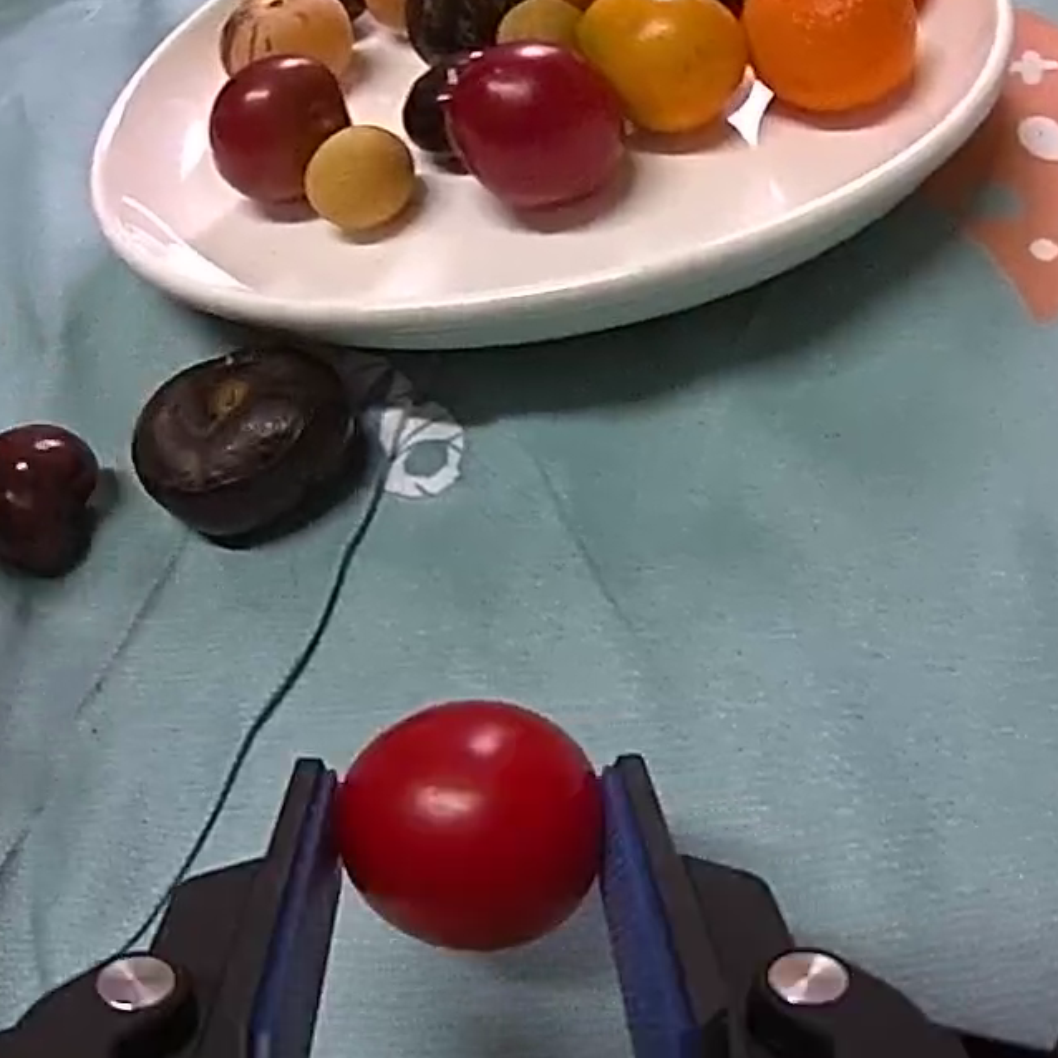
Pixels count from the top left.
Question: If the dark wrinkled fruit @ (244, 440) were turned to face toward the red tomato @ (466, 821), which way would it face in the image, left or right?
Answer: right

Question: If the gripper were lined up over the red tomato @ (466, 821) but meant to reach the dark wrinkled fruit @ (244, 440), which way should it shift in the image, left or right?
Answer: left

Question: Would a student be correct in claiming the camera is closer to the red tomato @ (466, 821) than to the dark wrinkled fruit @ (244, 440)?
Answer: yes

